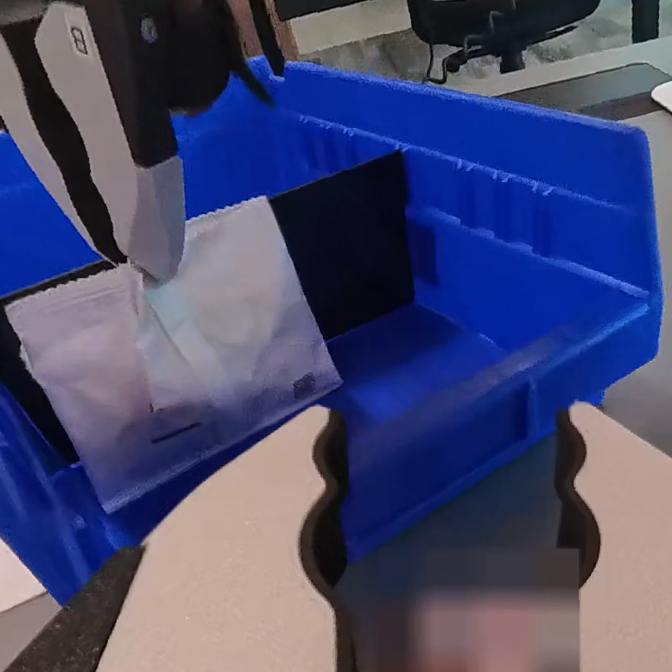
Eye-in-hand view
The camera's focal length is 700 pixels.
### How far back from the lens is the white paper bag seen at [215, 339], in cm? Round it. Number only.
28

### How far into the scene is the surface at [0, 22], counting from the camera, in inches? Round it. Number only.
9

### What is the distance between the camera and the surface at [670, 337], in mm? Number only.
293

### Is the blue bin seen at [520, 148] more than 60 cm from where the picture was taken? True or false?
False

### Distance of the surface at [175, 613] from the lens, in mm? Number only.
82

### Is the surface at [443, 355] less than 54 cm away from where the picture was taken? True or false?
True

